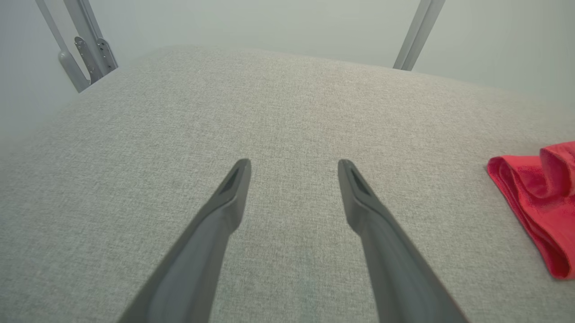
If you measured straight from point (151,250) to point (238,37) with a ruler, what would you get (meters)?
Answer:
0.696 meters
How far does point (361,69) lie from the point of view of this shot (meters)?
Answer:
0.381 meters
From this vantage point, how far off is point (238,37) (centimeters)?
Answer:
68.6 centimeters
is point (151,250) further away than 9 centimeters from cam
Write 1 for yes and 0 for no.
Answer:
1
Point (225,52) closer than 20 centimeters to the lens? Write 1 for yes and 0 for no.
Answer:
0
